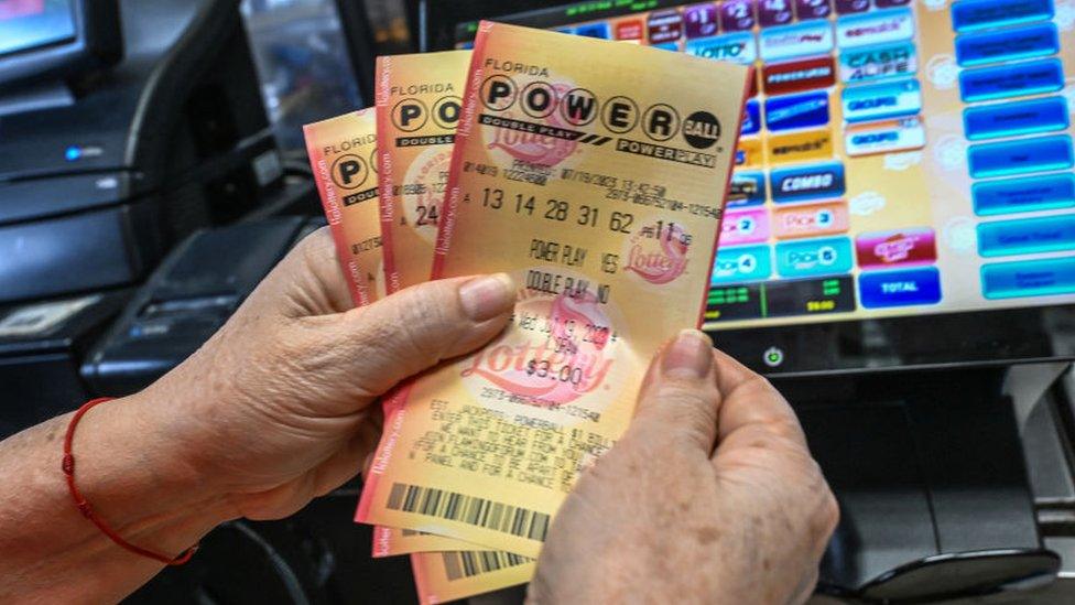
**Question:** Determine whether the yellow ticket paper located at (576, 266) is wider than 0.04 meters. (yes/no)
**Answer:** yes

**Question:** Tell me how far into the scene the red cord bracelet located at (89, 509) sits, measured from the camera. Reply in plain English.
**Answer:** It's 0.425 meters away.

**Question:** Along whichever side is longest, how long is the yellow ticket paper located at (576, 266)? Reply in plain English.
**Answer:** 0.154 meters or so.

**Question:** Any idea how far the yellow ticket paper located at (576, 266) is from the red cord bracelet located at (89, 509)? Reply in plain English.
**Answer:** roughly 0.180 meters

